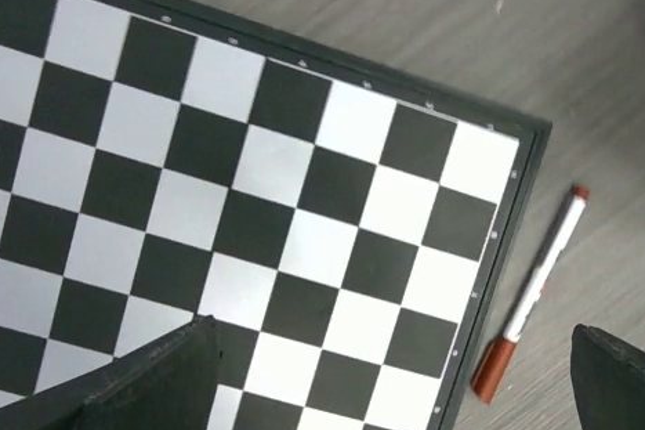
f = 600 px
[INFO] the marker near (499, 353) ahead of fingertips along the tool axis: 10.6 centimetres
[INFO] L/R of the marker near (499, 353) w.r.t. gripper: right
